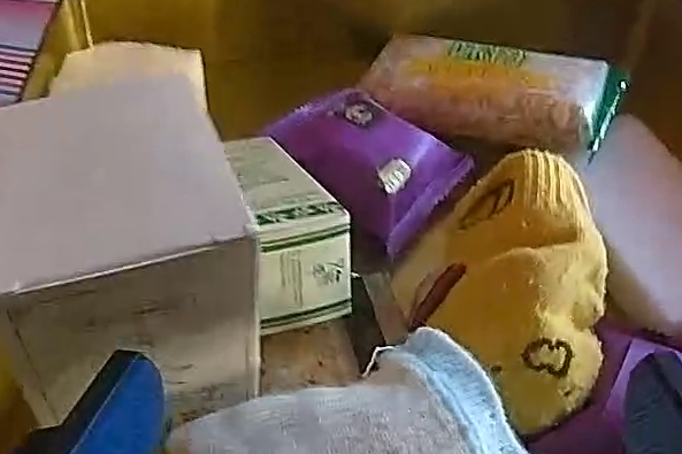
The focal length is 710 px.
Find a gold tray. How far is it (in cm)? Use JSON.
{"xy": [352, 4], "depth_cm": 30.1}
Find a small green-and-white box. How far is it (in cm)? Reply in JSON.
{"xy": [300, 233], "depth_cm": 17.3}
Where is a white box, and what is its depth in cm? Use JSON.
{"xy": [110, 199], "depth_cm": 11.7}
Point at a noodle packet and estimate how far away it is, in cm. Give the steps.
Pixel: (490, 84)
Endpoints: (361, 77), (615, 114)
Size in pixels = sqrt((615 - 361)**2 + (114 - 77)**2) = 257 px
Real size ~ 10.1 cm
Depth = focal length * real size / size in pixels = 710 * 10.1 / 257 = 27.9 cm
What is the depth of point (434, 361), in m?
0.15
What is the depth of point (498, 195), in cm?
20.4
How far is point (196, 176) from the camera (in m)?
0.12
